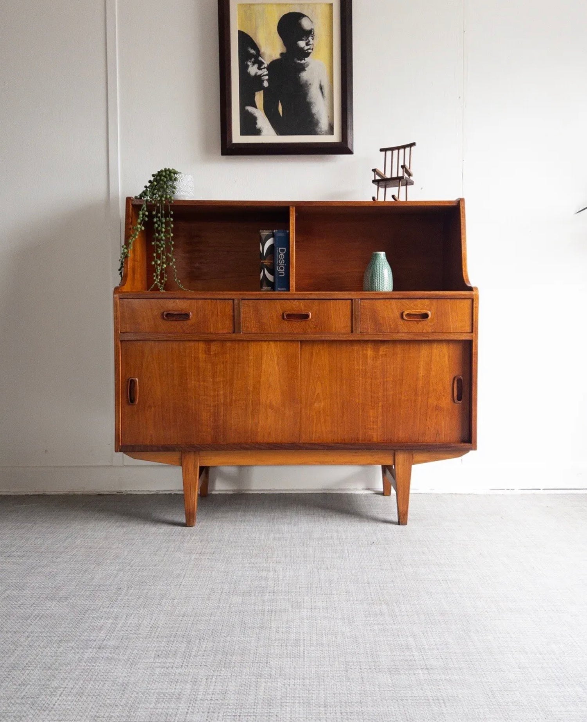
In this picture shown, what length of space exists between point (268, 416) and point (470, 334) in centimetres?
82

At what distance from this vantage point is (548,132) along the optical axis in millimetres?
2531

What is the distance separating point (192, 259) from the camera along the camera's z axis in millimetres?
2502

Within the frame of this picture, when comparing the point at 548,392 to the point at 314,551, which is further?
the point at 548,392

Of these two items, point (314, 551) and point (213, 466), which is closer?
point (314, 551)

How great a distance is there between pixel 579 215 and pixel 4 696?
2.74 metres

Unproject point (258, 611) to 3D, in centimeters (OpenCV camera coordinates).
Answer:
(-10, 71, 160)

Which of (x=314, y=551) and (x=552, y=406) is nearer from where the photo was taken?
(x=314, y=551)

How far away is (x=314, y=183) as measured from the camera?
2549 mm

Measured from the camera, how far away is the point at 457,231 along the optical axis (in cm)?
231

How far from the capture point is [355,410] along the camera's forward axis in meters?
2.14

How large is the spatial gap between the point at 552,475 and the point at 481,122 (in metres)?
1.65

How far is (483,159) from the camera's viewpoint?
254cm

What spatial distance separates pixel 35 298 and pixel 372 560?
1.86m

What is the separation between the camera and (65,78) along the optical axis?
8.20ft

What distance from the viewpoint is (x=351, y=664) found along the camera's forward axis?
4.47ft

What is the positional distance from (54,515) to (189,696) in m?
1.35

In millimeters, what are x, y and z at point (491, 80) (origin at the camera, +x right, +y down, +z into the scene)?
(882, -1252, 2510)

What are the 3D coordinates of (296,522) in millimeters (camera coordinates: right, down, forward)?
(13, 647, 2254)

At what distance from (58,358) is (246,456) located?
1.07m

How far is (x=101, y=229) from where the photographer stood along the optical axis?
2.56 meters
